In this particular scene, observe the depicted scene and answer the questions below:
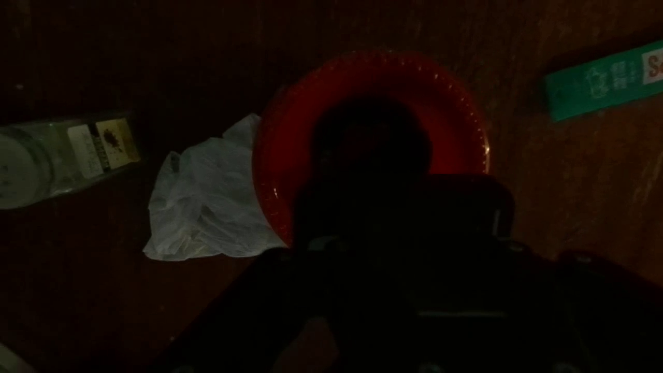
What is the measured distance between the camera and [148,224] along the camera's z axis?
0.313 m

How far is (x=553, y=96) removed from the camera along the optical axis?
0.261 meters

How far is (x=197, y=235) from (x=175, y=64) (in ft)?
0.430

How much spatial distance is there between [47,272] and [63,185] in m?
0.170

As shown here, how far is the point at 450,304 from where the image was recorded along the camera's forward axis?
94 millimetres

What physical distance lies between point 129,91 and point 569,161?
33.0 centimetres

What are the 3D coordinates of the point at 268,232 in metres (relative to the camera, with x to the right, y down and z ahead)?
(-0.052, 0.035, 0.296)

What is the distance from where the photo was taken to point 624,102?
0.875 ft

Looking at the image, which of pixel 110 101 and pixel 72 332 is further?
pixel 72 332

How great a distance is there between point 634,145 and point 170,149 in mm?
344

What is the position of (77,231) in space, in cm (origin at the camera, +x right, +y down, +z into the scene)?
(-21.4, 3.6, 31.6)

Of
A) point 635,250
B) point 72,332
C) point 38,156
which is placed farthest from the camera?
point 72,332

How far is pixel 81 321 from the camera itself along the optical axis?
343 millimetres

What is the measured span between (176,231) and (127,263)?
0.062 metres

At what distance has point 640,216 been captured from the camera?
0.955ft

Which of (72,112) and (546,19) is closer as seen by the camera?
(546,19)

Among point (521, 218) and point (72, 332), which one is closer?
point (521, 218)

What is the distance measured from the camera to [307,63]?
270 millimetres

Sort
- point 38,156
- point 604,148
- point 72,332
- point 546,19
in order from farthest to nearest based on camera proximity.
point 72,332 > point 604,148 > point 546,19 > point 38,156

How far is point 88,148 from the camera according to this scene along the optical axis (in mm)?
228

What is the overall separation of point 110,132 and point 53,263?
0.516ft

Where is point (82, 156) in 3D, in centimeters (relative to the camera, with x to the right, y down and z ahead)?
(-14.8, -1.9, 22.3)

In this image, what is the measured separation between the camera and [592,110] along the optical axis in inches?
10.20
